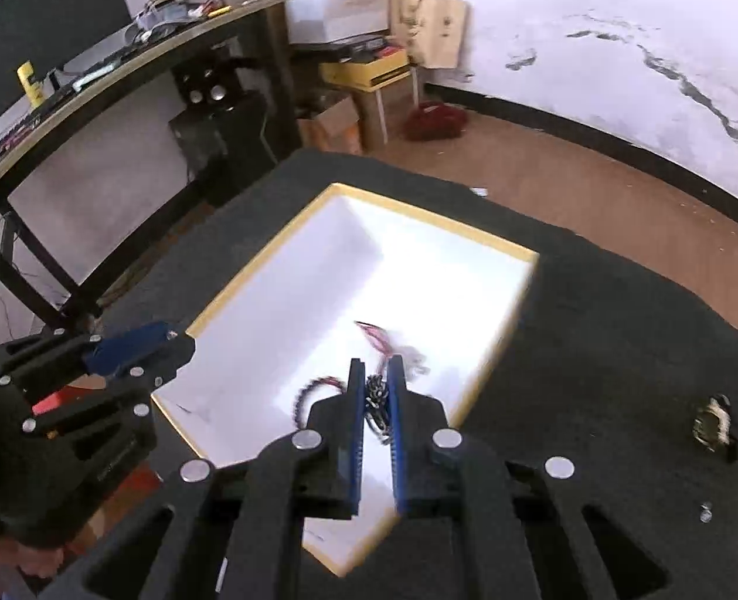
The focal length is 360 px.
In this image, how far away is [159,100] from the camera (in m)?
1.008

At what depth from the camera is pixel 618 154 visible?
1.176m

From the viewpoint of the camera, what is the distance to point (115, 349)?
0.160 m

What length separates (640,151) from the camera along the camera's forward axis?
108.4 cm

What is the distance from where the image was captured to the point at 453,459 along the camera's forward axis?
7.3 cm

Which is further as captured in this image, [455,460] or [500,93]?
[500,93]

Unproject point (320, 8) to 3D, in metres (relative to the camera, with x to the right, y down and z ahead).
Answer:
(-0.177, -1.006, 0.937)

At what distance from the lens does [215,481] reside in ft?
0.219

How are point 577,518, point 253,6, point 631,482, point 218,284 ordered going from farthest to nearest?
1. point 253,6
2. point 218,284
3. point 631,482
4. point 577,518

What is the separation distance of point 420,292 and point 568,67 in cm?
133.8

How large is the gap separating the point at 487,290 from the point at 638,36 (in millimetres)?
1319

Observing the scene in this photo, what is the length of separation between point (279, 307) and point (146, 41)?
2.681 ft

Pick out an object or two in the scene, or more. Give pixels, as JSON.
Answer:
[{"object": "bunched silver chain", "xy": [375, 403]}, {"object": "dark gold-faced watch", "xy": [716, 424]}]

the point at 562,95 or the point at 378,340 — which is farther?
the point at 562,95

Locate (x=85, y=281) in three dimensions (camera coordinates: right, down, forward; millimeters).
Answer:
(-1146, -58, 1116)

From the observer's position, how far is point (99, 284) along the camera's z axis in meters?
1.172

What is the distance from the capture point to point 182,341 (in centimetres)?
18.8

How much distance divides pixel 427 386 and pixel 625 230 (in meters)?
1.098
